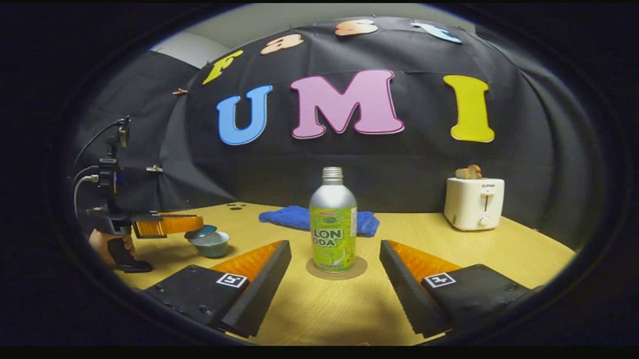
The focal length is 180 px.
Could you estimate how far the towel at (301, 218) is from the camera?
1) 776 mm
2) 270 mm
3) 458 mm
3) 458 mm
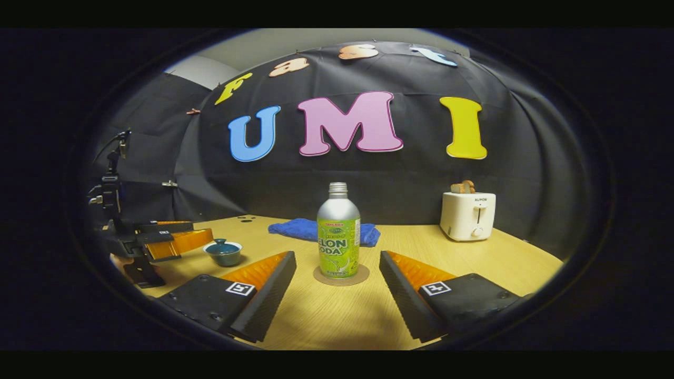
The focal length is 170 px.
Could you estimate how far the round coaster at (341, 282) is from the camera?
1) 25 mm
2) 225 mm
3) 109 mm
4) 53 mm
2) 225 mm
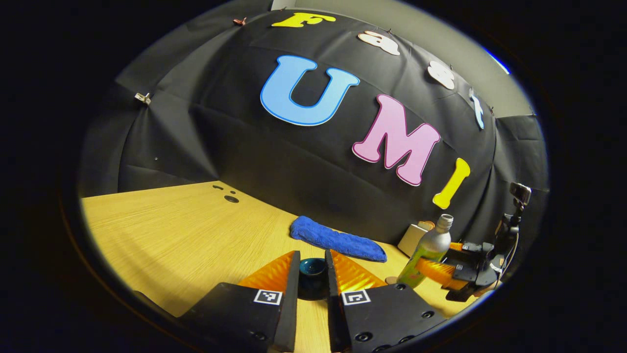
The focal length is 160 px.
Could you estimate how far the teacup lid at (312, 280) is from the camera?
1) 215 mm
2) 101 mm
2) 101 mm
